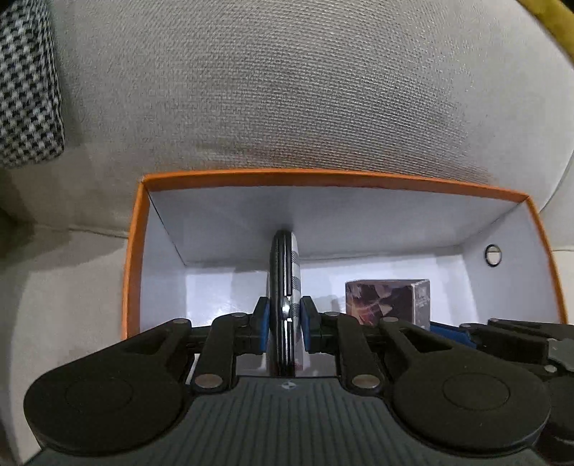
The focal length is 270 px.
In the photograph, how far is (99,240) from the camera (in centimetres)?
19.1

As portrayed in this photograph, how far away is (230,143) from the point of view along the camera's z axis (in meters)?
0.16

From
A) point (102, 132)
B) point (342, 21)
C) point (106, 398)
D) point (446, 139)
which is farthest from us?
point (446, 139)

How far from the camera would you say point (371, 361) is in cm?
6.9

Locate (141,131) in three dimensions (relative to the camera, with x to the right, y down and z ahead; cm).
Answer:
(-9.3, -7.0, 14.3)

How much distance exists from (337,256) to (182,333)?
0.16 m

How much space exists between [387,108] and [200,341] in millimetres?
161

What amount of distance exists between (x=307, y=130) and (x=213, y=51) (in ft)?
0.24

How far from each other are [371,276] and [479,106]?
0.17 m

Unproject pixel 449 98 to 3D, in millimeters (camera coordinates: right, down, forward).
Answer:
(109, -96, 140)

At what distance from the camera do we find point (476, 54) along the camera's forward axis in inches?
4.53

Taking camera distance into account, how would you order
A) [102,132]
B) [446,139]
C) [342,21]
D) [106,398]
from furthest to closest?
[446,139]
[102,132]
[342,21]
[106,398]

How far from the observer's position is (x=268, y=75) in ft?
0.42

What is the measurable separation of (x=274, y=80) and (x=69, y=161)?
0.538 ft

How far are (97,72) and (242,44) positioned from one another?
0.09 m

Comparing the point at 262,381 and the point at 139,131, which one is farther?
the point at 139,131

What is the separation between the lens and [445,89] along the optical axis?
13.5 cm

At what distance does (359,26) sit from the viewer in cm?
11.0

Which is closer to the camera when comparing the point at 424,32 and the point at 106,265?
the point at 424,32

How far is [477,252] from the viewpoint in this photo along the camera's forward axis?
218 millimetres

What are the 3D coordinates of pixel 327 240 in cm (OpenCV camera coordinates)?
(2.9, 0.0, 20.0)

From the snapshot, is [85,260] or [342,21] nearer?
[342,21]

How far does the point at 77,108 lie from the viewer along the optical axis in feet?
0.40
